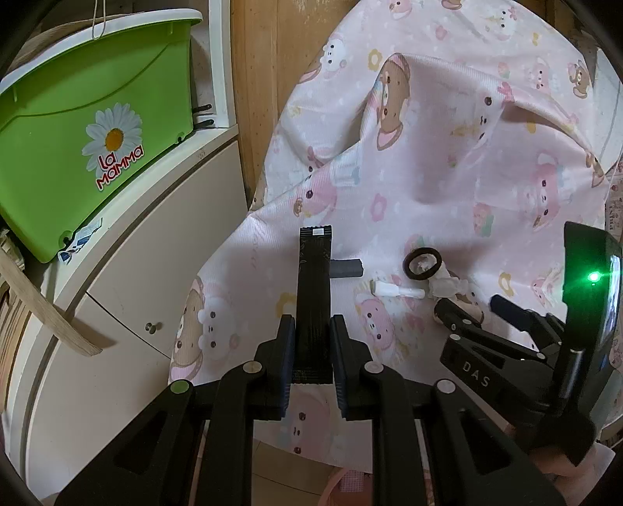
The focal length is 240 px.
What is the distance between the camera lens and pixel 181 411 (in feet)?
0.176

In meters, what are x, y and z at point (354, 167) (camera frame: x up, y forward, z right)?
(0.068, 0.165, 0.033)

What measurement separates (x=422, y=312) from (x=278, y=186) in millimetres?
230

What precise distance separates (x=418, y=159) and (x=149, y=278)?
0.416 metres

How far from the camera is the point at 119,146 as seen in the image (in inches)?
9.40

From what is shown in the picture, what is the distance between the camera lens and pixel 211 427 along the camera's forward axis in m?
0.049

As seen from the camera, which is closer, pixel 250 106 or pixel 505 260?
pixel 505 260

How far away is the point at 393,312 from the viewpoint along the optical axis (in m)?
0.205

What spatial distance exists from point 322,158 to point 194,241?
12.41 inches

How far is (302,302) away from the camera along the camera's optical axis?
0.427ft

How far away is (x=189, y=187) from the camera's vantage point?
37.5cm

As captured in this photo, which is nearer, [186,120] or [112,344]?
[112,344]

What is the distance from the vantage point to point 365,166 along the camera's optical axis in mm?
171

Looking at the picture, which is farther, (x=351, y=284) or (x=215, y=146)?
(x=215, y=146)

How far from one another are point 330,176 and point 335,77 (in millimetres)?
177

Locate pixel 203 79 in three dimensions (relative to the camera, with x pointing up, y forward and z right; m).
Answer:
(0.374, 0.353, -0.220)

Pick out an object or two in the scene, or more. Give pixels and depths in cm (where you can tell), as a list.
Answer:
- wooden wall panel (257,78): 46.8 cm
- long black wrapper (314,280): 13.9 cm
- white cabinet (136,273): 30.5 cm
- green plastic bin (78,148)
- pink cartoon sheet (428,175): 19.0 cm

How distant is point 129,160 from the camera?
272mm
